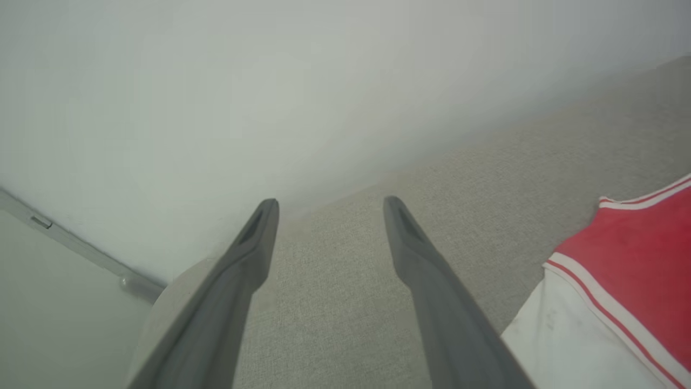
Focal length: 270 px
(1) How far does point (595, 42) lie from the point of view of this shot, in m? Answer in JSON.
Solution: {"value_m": 0.505}
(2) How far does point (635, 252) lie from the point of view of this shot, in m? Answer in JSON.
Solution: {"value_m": 0.205}
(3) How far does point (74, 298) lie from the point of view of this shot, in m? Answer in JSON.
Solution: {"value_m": 0.495}
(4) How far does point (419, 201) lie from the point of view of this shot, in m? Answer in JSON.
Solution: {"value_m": 0.348}
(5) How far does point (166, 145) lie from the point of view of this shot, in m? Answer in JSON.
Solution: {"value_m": 0.473}
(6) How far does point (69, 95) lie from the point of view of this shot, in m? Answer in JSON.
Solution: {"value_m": 0.390}
